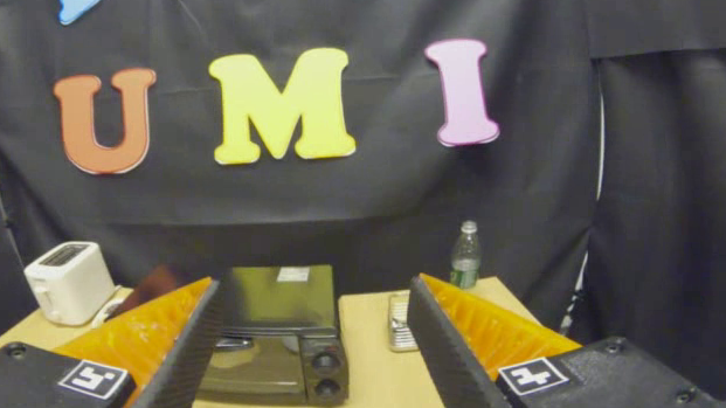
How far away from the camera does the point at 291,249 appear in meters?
0.924

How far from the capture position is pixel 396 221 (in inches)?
37.83

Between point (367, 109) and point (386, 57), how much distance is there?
160 mm

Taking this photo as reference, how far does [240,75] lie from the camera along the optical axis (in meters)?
0.813

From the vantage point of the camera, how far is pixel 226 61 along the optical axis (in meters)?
0.797

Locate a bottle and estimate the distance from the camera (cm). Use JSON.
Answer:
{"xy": [465, 256], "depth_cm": 77.3}

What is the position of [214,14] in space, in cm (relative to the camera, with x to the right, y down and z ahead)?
(-35.8, -52.0, 75.5)

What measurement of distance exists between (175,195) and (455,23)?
0.897 m

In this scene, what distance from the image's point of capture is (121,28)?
700 millimetres

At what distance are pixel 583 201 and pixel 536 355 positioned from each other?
3.852 feet

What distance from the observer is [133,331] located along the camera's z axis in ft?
0.319

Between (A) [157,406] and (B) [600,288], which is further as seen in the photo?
(B) [600,288]

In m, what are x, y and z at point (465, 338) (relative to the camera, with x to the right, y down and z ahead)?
(0.033, 0.048, 0.107)

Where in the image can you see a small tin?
(400,322)

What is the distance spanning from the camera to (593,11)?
0.875m

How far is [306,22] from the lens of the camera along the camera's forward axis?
2.694ft

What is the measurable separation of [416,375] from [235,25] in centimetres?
94.2
